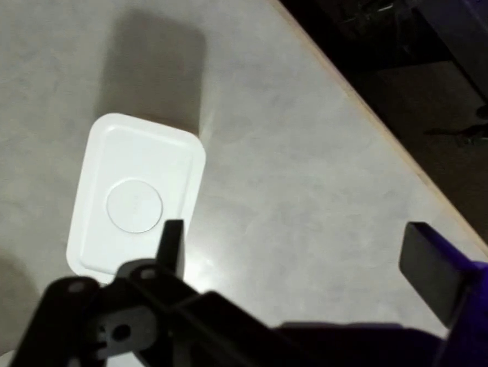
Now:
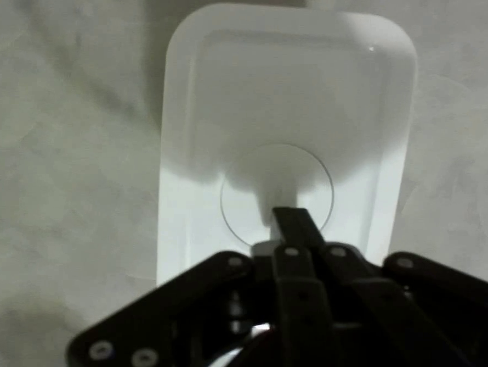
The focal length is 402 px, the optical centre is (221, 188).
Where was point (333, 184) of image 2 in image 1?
[162, 202]
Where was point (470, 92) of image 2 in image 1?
[294, 163]
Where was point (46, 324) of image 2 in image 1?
[0, 266]
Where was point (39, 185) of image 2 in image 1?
[13, 172]
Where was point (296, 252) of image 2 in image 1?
on the gripper
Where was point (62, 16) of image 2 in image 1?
[48, 69]
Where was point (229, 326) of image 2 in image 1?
on the gripper
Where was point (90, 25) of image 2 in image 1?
[65, 78]
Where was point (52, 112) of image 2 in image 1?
[31, 127]
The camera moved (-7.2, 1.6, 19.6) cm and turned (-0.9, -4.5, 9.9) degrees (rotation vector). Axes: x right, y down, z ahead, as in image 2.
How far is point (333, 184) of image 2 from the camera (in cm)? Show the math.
Match in image 1: (162, 202)
Lens distortion: small
Without the rotation = (162, 202) rotated by (0.9, 4.5, -9.9) degrees = (197, 203)
Shift in x = 197 - 333 = -136 px
Pixels from centre = 197 - 221 = -24 px
Depth = (focal length × move right - pixels from centre × move ahead) / shift = (402 × (-7.2) - (-24) × 19.6) / (-136) = (-2894.4 - (-470.4)) / (-136) = -2424 / (-136) = 17.8 cm
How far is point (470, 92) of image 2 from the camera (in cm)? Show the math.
Match in image 1: (294, 163)
Lens distortion: small
Without the rotation = (294, 163) rotated by (0.9, 4.5, -9.9) degrees = (321, 141)
Shift in x = 321 - 470 = -149 px
Pixels from centre = 321 - 221 = 100 px
Depth = (focal length × move right - pixels from centre × move ahead) / shift = (402 × (-7.2) - 100 × 19.6) / (-149) = (-2894.4 - 1960) / (-149) = -4854.4 / (-149) = 32.6 cm
